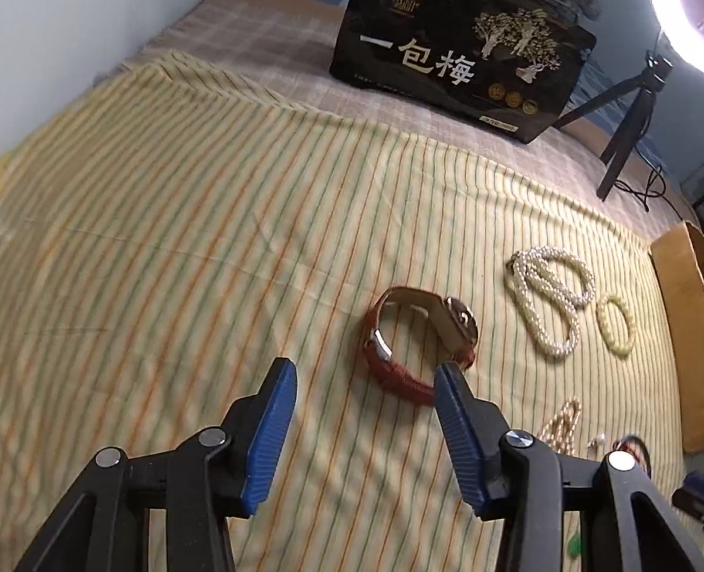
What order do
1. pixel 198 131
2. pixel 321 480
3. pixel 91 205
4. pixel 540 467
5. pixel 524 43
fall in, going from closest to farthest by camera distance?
pixel 540 467 → pixel 321 480 → pixel 91 205 → pixel 198 131 → pixel 524 43

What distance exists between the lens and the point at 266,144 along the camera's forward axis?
22.9 cm

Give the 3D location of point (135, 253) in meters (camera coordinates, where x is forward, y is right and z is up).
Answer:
(0.169, -0.116, 0.017)

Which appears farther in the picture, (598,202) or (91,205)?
(598,202)

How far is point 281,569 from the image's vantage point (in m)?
0.125

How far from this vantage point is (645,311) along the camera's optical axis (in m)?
0.276

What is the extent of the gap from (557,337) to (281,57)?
0.344 m

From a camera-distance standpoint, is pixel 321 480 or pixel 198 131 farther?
pixel 198 131

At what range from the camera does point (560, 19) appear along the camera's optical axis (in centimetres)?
22.2

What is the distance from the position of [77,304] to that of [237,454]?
0.462ft

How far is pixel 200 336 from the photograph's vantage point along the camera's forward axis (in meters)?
0.163

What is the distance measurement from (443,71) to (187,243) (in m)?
0.267

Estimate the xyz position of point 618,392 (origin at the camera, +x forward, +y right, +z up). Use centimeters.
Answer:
(21.8, 20.7, -8.6)

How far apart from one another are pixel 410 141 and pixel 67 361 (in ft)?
0.914

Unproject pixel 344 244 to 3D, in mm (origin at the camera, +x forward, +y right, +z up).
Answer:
(210, -5, 24)

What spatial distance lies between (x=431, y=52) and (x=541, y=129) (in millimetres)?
148

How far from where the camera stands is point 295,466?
0.490ft

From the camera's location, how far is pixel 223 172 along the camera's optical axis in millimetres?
208

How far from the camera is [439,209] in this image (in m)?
0.247

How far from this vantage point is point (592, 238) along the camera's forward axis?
294mm

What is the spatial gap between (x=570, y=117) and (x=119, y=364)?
538mm

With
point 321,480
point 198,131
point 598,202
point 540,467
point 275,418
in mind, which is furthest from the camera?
point 598,202

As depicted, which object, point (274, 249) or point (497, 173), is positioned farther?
point (497, 173)
